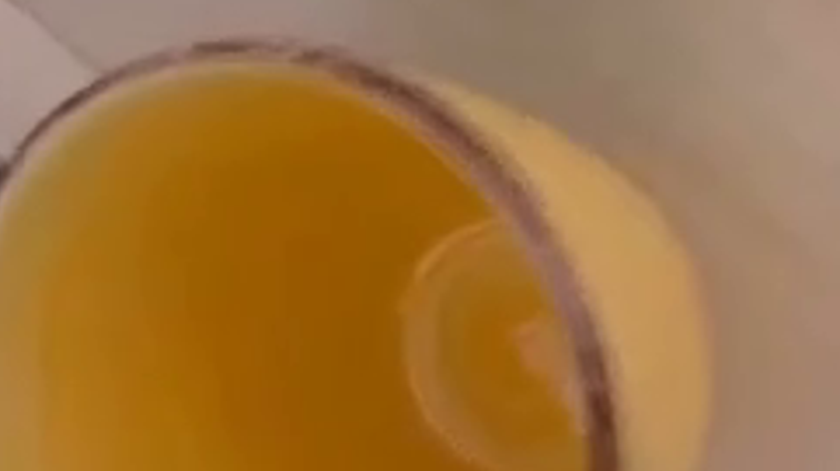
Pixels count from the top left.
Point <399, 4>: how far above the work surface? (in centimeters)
0.0
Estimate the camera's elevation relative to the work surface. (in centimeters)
20.8
